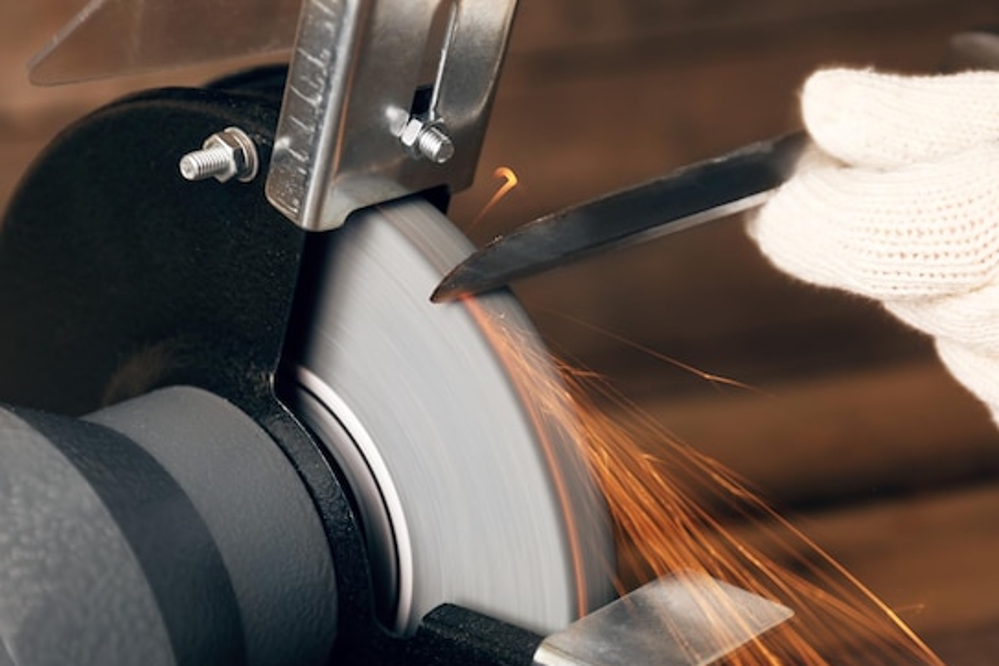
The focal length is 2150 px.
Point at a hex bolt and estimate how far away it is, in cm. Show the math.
Pixel: (223, 159)
Edges: (181, 168), (254, 151)
Span in pixels = √((254 − 181)² + (168 − 151)²) = 75 px
Actual span ≈ 1.8 cm
Depth = focal length × actual span / span in pixels = 2150 × 1.8 / 75 = 51.6 cm
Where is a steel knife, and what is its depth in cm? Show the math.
Pixel: (628, 216)
Edges: (433, 293), (804, 146)
Span in pixels = √((804 − 433)² + (293 − 146)²) = 399 px
Actual span ≈ 9.8 cm
Depth = focal length × actual span / span in pixels = 2150 × 9.8 / 399 = 52.8 cm
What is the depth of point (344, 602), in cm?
53.6
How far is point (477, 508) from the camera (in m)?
0.518
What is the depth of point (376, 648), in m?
0.534
